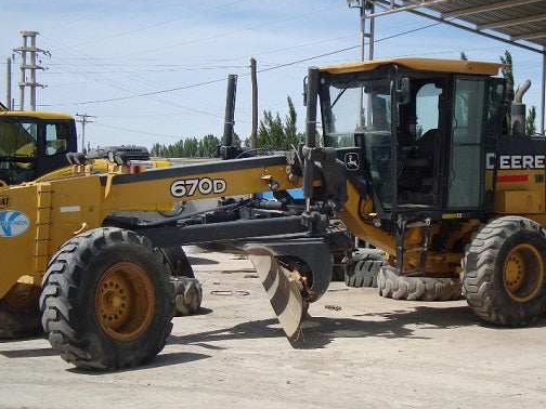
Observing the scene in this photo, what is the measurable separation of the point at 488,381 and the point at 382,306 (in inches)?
178

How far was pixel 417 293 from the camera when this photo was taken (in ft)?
39.8

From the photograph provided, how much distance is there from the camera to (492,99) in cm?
1086

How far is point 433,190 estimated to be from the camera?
10588mm

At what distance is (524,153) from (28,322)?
6.73 meters

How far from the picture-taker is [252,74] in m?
33.2

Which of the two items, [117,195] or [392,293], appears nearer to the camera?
[117,195]

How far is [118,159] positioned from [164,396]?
3164 mm

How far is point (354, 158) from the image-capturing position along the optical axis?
1044 centimetres

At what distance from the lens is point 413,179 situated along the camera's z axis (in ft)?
35.0

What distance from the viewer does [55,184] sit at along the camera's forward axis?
27.1ft

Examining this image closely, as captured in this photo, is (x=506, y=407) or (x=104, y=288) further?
(x=104, y=288)

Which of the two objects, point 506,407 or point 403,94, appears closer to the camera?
point 506,407

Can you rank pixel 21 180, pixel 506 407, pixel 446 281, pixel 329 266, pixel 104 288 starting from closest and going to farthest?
pixel 506 407, pixel 104 288, pixel 329 266, pixel 446 281, pixel 21 180

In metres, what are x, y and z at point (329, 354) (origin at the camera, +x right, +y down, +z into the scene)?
(0.59, 1.54, 8.49)

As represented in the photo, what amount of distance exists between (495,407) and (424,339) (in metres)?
2.84

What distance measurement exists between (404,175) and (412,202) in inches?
14.3

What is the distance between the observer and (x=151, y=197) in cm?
893

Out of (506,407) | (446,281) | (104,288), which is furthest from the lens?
(446,281)

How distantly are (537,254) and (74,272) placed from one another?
583 centimetres

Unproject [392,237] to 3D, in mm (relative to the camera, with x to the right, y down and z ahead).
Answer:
(1531, 423, 10542)

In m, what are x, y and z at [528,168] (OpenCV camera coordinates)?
(3.47, -0.49, 11.16)

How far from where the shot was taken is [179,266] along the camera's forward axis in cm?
1155
